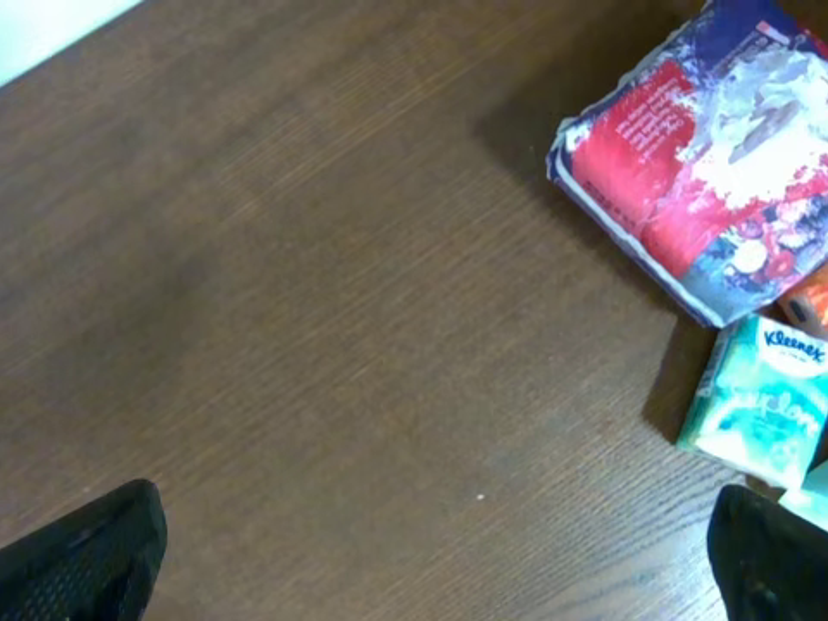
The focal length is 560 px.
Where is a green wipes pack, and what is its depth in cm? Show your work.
Position in the image: (758, 413)
Endpoints: (737, 467), (792, 328)
Size in pixels = √((792 − 737)² + (467 − 328)²) = 149 px
True size ≈ 7.4 cm
Distance from the camera = focal length × true size / size in pixels = 560 × 7.4 / 149 = 27.8 cm
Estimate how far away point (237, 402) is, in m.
0.290
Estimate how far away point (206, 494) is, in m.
0.281
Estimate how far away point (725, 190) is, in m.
0.250
